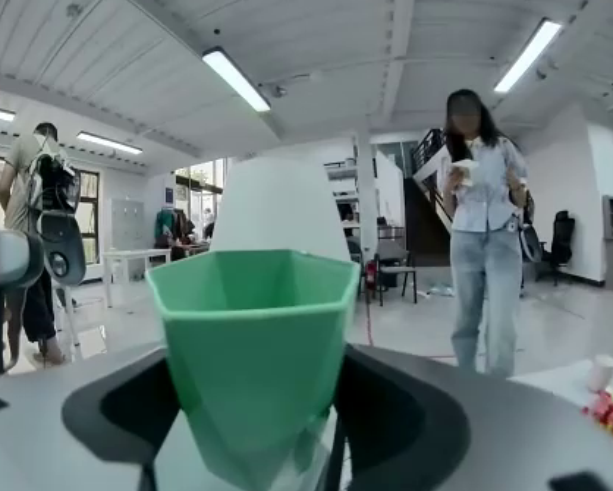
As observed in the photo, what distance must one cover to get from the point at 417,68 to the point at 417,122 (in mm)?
1336

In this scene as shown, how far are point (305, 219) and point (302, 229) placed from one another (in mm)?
13

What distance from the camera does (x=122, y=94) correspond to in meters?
1.984

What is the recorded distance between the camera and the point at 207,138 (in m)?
3.898

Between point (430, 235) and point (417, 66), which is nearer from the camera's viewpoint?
point (417, 66)

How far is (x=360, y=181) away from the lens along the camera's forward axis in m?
3.579

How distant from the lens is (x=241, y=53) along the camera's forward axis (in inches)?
75.52

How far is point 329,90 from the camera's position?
9.561 feet

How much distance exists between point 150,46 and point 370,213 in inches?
143.90

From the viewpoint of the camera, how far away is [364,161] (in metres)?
3.640

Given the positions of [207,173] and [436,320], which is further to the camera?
[207,173]

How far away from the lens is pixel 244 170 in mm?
256

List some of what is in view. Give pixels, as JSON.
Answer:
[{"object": "cup", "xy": [255, 333]}]

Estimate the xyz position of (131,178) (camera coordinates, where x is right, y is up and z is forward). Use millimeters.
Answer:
(-4336, 1720, 4313)

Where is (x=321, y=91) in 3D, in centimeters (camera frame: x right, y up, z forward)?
(31.8, 226.4, 293.4)

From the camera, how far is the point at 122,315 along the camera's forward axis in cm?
217.0

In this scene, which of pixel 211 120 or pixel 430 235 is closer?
pixel 211 120

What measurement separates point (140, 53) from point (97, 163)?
367.0 cm
